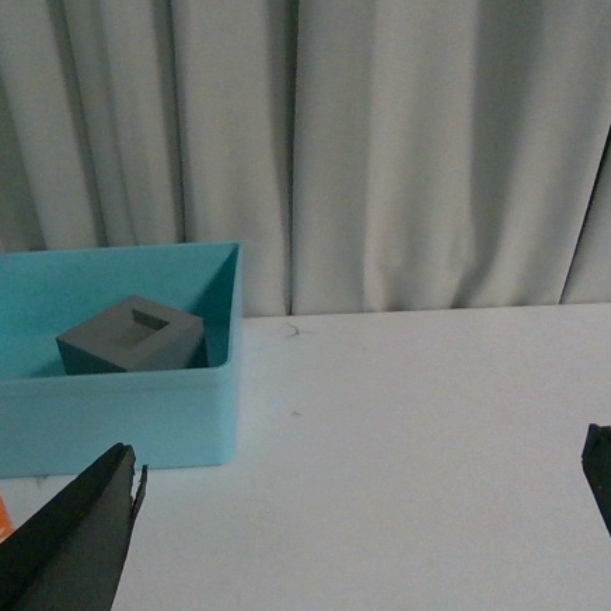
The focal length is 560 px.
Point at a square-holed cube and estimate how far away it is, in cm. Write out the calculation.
Position in the image: (139, 338)
Edge pixels: (57, 337), (203, 330)
Size in pixels = sqrt((203 - 57)^2 + (337 - 330)^2) = 146 px
True size ≈ 12.1 cm
Distance from the camera = focal length * true size / size in pixels = 560 * 12.1 / 146 = 46.4 cm
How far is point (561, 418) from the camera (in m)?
0.491
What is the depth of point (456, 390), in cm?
52.9
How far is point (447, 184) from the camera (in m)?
0.573
